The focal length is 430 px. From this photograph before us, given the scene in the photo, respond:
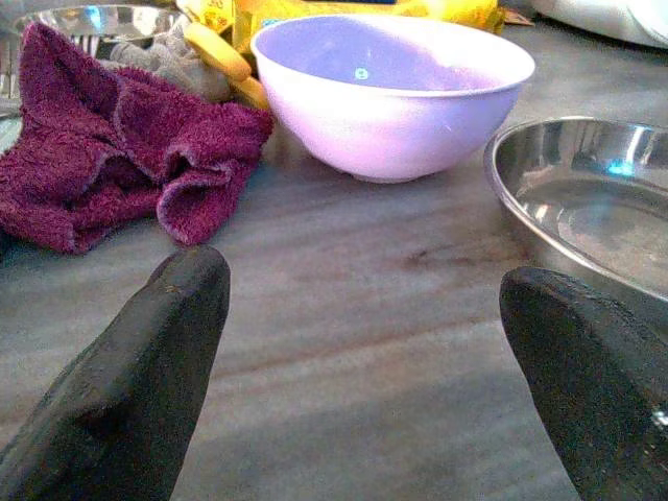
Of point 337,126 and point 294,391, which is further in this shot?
point 337,126

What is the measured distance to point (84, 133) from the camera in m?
0.191

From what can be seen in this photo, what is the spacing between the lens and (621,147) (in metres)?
0.227

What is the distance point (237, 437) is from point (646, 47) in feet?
2.062

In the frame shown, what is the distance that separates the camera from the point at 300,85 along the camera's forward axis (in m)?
0.181

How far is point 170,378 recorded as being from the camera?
2.70 inches

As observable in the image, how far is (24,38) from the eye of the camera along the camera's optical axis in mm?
198

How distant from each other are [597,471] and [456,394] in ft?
0.213

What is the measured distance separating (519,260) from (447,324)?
5.4 centimetres

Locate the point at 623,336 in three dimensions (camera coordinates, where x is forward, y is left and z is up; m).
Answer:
(0.068, -0.047, -0.014)

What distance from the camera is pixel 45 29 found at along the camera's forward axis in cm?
19.8

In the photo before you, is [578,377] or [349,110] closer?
[578,377]

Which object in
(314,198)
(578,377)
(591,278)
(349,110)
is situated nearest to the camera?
(578,377)

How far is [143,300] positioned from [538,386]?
0.271 ft

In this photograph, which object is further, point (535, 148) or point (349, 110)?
point (535, 148)

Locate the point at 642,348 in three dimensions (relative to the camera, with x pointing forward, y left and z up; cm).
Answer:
(6.6, -4.9, -1.5)

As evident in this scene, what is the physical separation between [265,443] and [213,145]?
130 millimetres

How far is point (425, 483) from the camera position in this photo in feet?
0.368

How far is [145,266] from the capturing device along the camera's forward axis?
171 mm

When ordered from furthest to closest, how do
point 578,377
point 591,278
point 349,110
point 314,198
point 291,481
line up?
point 314,198
point 349,110
point 591,278
point 291,481
point 578,377

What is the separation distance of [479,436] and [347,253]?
89mm

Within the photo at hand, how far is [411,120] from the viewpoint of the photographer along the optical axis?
17.5cm

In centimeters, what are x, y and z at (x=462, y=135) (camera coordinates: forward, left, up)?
(18.7, -5.7, 5.2)
